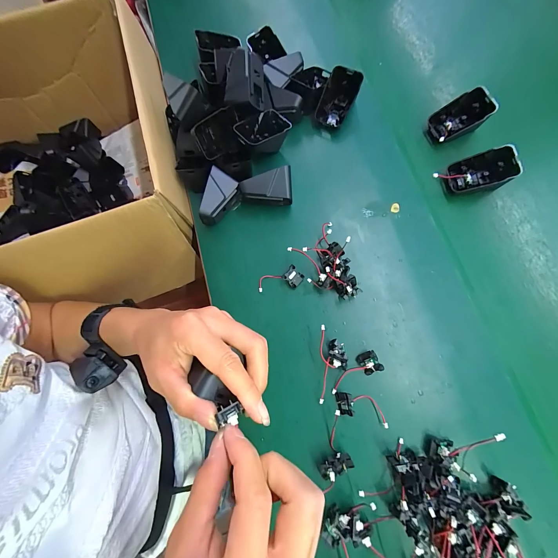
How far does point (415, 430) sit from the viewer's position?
0.279m

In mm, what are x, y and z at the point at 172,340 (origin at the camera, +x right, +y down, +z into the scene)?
(-77, 44, 191)

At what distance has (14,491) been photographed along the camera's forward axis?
0.203 metres

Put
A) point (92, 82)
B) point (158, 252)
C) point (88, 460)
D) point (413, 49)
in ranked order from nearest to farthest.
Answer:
point (88, 460)
point (158, 252)
point (413, 49)
point (92, 82)

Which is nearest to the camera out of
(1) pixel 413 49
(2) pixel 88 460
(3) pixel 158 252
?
(2) pixel 88 460

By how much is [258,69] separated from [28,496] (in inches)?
18.86

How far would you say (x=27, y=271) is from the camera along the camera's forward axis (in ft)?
1.005

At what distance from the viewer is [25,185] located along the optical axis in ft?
1.794

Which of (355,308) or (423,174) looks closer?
(355,308)

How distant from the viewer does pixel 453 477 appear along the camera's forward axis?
0.257 meters

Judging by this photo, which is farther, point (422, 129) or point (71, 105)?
point (71, 105)

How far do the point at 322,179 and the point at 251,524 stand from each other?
360mm

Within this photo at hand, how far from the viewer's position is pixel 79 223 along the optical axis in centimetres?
28.6

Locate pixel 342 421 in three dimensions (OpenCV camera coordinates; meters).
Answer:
(0.070, 0.156, 0.291)

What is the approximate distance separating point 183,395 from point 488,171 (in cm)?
42.2

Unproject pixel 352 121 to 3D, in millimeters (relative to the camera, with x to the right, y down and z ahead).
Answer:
(103, -219, 370)

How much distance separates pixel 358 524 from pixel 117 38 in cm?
71.8

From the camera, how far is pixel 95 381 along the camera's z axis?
0.265 meters

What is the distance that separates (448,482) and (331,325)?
18.3 centimetres

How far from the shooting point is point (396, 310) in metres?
0.311

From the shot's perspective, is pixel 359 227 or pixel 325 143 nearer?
pixel 359 227

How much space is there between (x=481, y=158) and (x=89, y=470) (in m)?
0.565

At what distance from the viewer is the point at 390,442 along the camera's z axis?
280 mm
